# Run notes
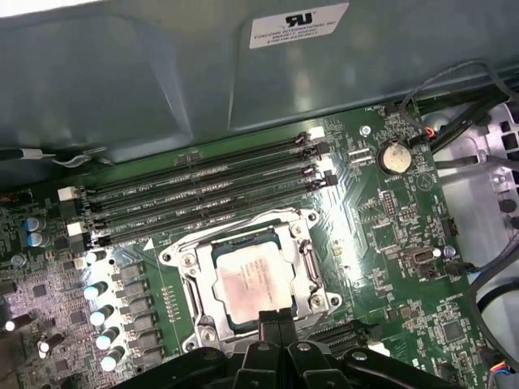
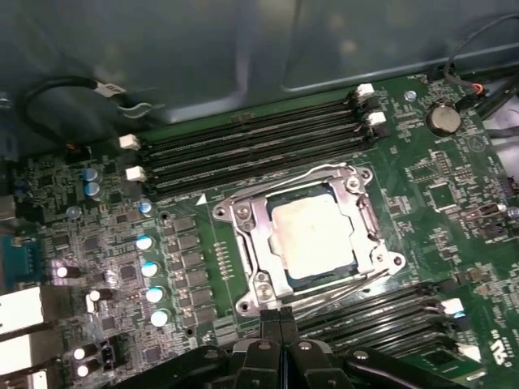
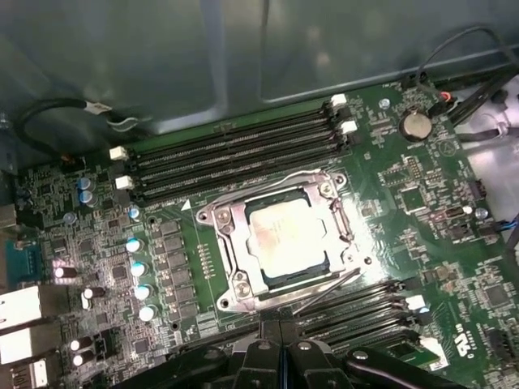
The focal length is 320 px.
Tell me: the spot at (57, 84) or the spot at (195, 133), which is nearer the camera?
the spot at (57, 84)
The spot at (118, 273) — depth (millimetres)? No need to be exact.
196 mm
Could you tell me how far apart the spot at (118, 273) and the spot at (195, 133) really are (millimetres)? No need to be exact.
103 mm
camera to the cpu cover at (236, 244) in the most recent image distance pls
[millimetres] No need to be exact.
199 mm
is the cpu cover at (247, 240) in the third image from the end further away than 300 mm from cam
nope
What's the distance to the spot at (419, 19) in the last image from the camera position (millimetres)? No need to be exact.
181 mm
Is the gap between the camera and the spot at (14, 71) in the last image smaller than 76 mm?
nope
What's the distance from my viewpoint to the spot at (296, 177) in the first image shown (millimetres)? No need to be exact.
207 mm
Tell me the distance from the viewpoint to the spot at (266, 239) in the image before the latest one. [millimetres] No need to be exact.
183 mm
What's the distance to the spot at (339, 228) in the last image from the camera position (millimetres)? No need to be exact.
205 mm
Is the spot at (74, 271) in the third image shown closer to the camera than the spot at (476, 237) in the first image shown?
yep
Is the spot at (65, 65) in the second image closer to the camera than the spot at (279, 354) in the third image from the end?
nope
